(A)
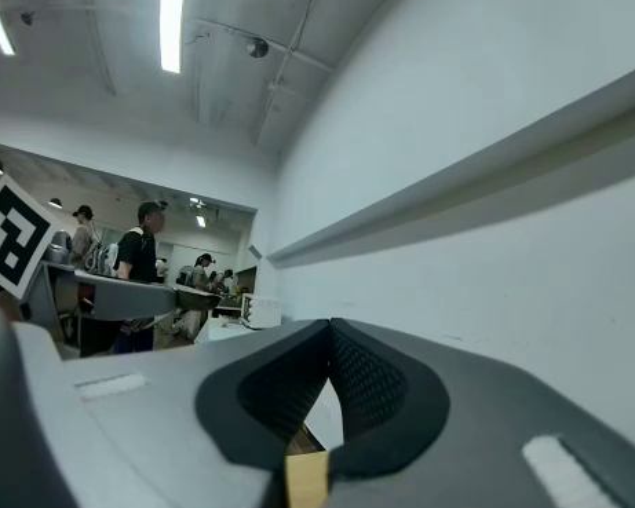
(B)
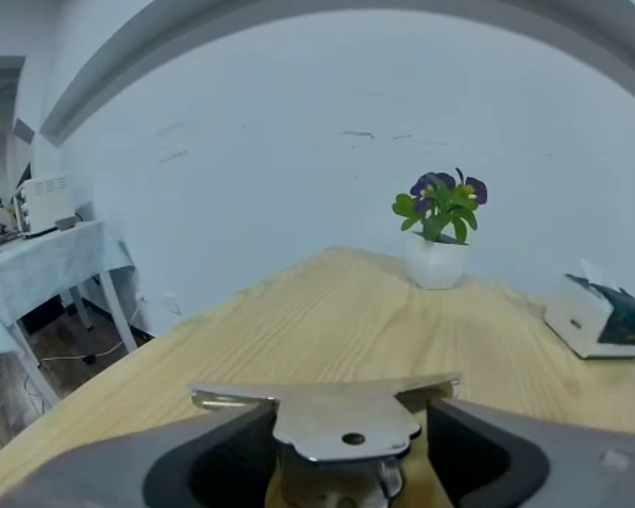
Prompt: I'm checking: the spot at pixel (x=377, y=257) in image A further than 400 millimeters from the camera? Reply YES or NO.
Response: YES

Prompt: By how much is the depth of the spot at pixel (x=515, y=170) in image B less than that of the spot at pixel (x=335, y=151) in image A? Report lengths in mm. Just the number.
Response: 770

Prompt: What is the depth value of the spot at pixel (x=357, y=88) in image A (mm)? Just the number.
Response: 972

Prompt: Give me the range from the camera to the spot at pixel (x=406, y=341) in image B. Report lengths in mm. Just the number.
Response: 169

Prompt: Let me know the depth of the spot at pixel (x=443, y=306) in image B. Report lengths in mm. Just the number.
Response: 227

